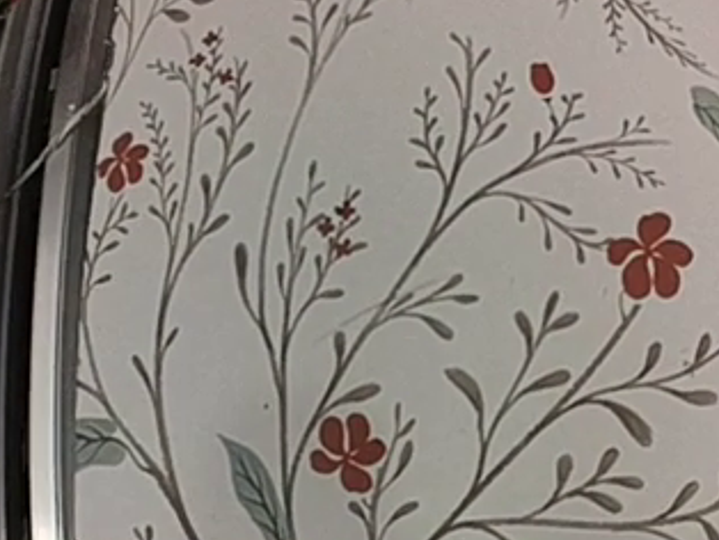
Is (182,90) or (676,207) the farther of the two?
(182,90)

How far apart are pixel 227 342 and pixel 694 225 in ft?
0.35

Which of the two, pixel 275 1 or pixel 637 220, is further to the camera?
pixel 275 1

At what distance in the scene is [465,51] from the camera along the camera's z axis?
0.18 meters

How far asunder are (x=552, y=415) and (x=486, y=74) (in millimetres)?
82

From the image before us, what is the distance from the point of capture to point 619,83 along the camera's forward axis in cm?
17.5

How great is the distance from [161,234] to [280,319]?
0.04 meters

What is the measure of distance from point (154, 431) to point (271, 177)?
0.209 ft

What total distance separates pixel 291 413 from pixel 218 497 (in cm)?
2.4

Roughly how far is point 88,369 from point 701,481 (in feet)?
0.46

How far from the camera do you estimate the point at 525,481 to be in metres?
0.15

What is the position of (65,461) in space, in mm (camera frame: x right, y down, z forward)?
(-72, 44, 176)

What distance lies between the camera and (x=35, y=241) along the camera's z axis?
21.0cm

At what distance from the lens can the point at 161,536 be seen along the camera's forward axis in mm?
161

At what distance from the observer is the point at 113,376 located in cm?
17.4

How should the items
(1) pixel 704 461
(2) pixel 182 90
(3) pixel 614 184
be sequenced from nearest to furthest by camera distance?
(1) pixel 704 461, (3) pixel 614 184, (2) pixel 182 90

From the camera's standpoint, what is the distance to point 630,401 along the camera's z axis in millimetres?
153

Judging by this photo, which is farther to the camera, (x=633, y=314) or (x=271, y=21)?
(x=271, y=21)

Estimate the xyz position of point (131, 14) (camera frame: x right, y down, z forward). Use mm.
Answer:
(-65, -72, 207)

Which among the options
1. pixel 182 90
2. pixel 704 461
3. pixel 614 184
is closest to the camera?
pixel 704 461

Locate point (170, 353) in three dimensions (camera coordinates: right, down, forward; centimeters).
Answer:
(-4.3, 1.8, 17.4)

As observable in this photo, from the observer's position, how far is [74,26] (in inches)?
9.18

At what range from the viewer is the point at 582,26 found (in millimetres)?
182
